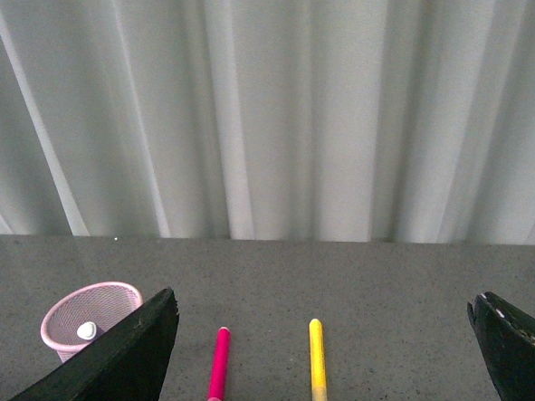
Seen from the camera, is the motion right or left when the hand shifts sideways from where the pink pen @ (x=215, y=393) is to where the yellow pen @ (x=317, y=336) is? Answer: Right
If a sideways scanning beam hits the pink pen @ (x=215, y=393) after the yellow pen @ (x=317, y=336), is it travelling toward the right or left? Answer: Left
